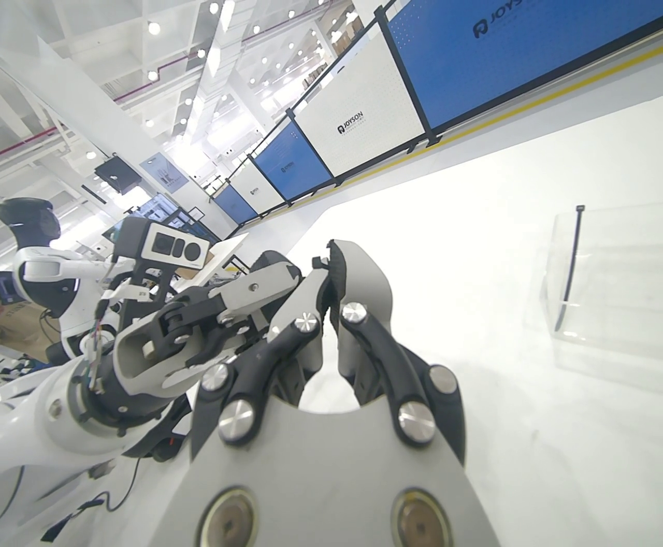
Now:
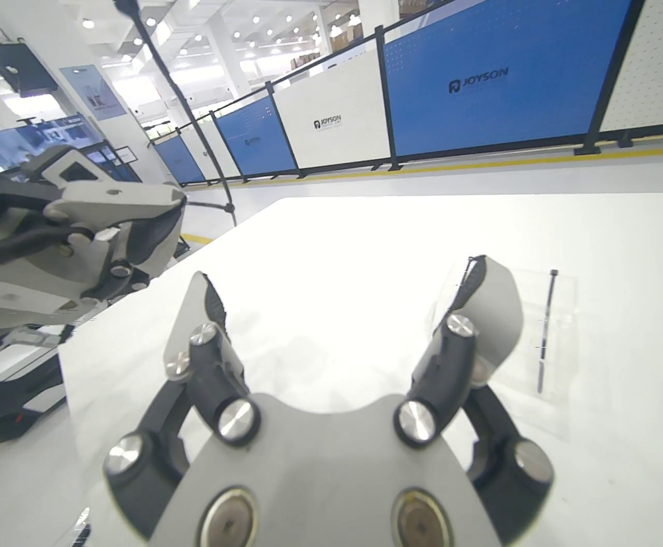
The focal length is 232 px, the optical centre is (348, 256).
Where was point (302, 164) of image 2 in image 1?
[337, 172]
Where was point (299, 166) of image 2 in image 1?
[334, 174]
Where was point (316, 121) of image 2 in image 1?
[339, 126]
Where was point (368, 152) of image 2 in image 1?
[399, 136]
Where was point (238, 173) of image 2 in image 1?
[282, 200]
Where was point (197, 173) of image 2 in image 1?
[250, 211]
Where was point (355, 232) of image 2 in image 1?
[415, 218]
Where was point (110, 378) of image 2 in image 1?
hidden
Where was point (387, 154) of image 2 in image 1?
[421, 131]
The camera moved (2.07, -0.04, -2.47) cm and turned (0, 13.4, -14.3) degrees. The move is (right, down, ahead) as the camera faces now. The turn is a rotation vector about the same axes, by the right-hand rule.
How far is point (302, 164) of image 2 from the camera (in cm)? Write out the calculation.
Same point in image 1: (337, 172)
Lens distortion: small
Corrected for the turn = (337, 172) rotated by (0, -13.4, 14.3) degrees = (304, 163)
Parallax in x = 304 − 302 = 2 px, too small to triangulate
Estimated depth ≈ 292.8 cm
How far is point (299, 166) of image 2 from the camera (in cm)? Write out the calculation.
Same point in image 1: (334, 174)
Lens distortion: small
Corrected for the turn = (334, 174) rotated by (0, -13.4, 14.3) degrees = (300, 164)
Parallax in y = 164 − 166 = -2 px, too small to triangulate
Estimated depth ≈ 296.9 cm
